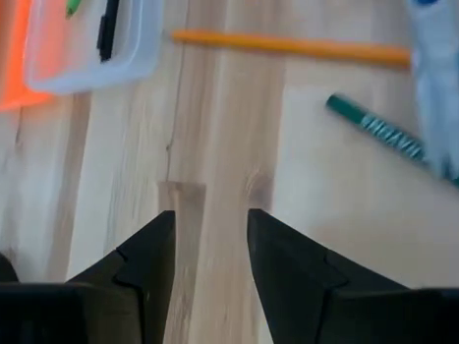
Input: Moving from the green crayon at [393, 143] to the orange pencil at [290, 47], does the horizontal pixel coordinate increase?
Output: no
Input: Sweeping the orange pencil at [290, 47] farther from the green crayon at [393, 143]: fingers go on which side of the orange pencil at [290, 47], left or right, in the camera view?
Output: right
